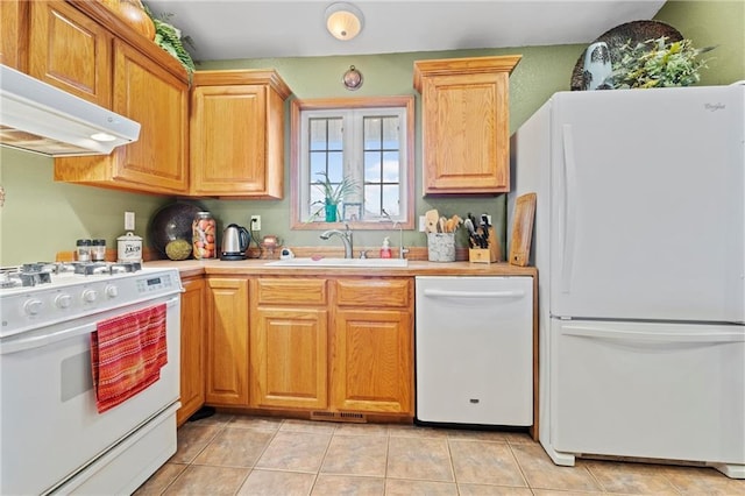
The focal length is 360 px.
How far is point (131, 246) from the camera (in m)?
2.19
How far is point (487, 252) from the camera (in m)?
2.26
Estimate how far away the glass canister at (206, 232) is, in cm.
254.3
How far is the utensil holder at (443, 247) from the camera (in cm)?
239.3
